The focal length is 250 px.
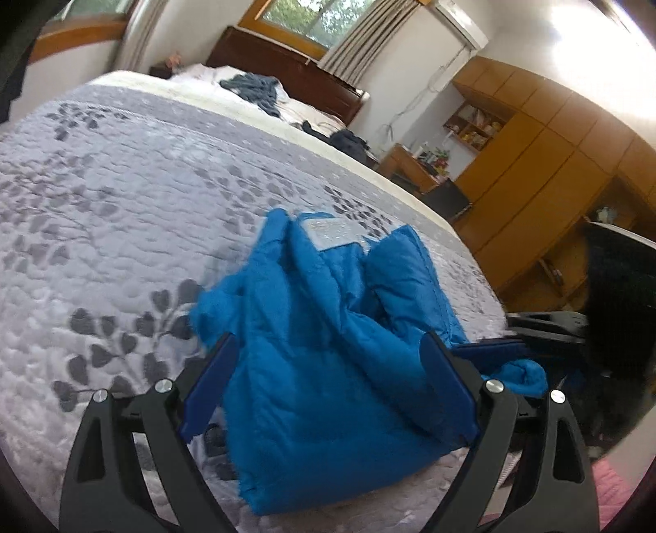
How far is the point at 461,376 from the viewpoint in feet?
0.25

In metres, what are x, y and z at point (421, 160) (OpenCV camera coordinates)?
(1.159, -1.391, 2.827)

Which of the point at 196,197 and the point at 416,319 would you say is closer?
the point at 416,319

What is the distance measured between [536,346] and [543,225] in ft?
5.96

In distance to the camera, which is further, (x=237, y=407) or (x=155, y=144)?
(x=155, y=144)

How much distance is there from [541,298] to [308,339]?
2039 mm

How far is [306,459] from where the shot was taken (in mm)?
114

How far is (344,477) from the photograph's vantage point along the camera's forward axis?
11.1cm

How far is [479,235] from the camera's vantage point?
1746 mm

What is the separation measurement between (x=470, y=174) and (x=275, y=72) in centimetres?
218.2

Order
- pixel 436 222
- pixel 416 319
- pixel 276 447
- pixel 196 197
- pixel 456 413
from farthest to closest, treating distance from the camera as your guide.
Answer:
1. pixel 436 222
2. pixel 196 197
3. pixel 416 319
4. pixel 276 447
5. pixel 456 413

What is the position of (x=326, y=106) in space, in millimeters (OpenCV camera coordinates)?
(-39, -1810, 2359)

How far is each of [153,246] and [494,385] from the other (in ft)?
0.87

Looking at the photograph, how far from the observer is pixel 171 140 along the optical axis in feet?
0.99

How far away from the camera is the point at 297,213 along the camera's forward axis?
1.246 ft

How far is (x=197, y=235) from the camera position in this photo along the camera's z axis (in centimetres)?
23.6

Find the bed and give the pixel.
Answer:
(103, 205)

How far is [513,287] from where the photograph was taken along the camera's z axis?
1.54 m

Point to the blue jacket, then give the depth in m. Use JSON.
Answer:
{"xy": [328, 328], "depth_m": 0.156}
